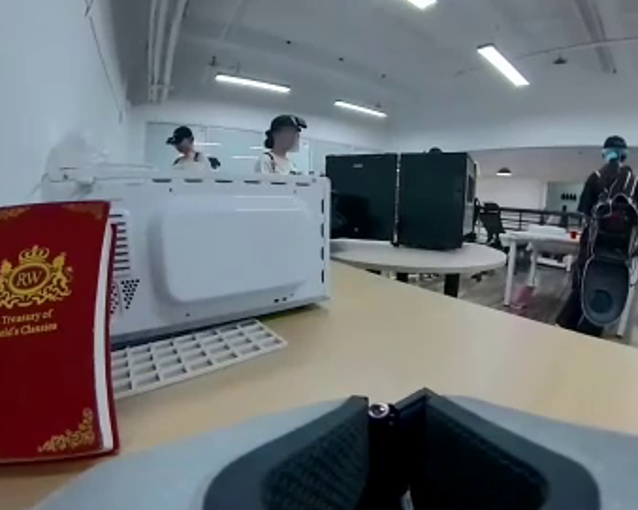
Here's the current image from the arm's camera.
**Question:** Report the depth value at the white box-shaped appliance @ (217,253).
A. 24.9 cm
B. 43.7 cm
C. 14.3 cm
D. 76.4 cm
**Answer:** B

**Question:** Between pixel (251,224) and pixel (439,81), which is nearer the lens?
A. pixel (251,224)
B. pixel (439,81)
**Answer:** A

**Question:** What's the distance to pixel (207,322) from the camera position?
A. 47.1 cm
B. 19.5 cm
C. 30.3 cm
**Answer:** A

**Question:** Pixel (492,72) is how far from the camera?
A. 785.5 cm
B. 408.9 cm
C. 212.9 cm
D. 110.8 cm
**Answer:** B

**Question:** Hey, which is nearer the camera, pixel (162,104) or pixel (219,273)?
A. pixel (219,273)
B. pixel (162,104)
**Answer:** A

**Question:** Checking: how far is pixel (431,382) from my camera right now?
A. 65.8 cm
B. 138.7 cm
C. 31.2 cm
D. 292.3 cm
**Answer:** C

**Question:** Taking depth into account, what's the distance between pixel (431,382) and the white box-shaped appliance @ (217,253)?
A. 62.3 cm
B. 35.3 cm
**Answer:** B

